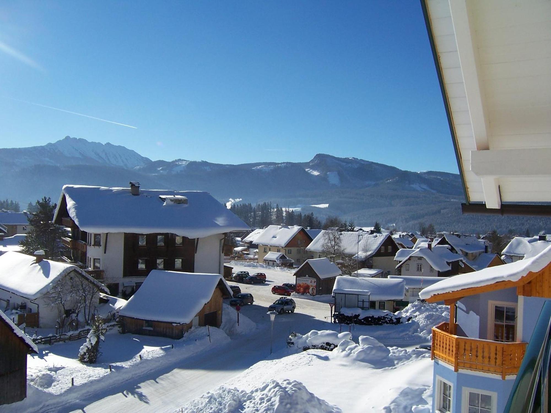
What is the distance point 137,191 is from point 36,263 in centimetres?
1550

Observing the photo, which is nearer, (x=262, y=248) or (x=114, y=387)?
(x=114, y=387)

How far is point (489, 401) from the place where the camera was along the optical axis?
10094 mm

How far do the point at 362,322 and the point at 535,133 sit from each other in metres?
29.4

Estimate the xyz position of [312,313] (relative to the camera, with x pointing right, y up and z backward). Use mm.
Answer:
(3069, -8955, -35812)

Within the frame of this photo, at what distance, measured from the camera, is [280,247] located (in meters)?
73.7

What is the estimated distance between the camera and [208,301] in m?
28.1

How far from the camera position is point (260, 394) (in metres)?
14.6

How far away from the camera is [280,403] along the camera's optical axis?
13570 millimetres

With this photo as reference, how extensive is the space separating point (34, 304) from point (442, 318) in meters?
27.0

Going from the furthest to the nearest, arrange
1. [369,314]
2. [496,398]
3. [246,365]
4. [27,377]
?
[369,314] → [246,365] → [27,377] → [496,398]

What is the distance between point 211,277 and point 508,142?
26441 mm

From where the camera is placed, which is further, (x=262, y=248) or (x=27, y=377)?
(x=262, y=248)

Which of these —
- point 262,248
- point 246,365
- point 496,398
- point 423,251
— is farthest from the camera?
point 262,248

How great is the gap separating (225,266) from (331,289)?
11.8 meters

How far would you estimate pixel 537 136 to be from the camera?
4.35 metres

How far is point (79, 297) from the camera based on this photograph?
2723 cm

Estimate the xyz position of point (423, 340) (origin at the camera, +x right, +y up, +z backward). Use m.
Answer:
(9.42, -8.53, -27.31)

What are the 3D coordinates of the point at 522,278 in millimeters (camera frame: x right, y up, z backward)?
(5417, -1576, -9422)

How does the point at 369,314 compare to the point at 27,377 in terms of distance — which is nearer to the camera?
the point at 27,377

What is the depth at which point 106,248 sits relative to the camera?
37.1 m

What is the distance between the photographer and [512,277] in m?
9.38

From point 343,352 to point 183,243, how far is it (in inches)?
878
